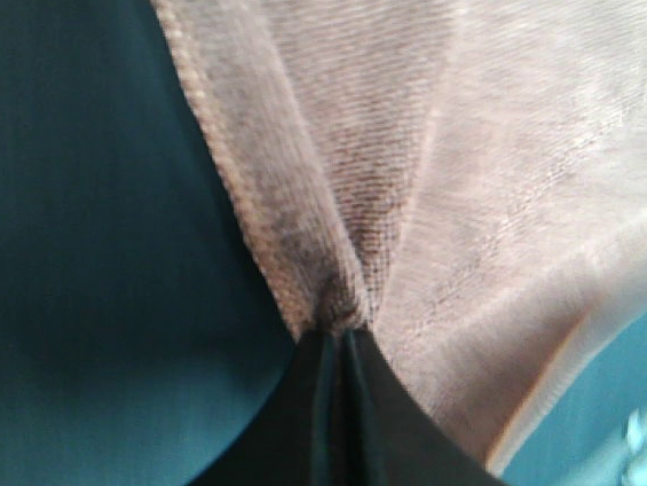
Let me know the depth of the spot at (492,69). (in centimeters) No need to be exact. Write numbers in words.
Answer: Fourteen centimetres
Please estimate how far the spot at (492,69) lies from the cloth @ (428,181). (in centimeters) No need to be exact. Write numbers in words.
Answer: Three centimetres
Which of the cloth @ (428,181) and the spot at (53,432) is at the greater distance from the camera?
Answer: The cloth @ (428,181)
I'm wondering how far the spot at (95,131) is from the spot at (53,432). (in centimeters) No need to be exact. Write numbers in words.
Answer: Six centimetres
Compute the depth of the spot at (450,227) in camera coordinates. (in centimeters) No need to be exact. Write numbers in words.
Answer: Fifteen centimetres
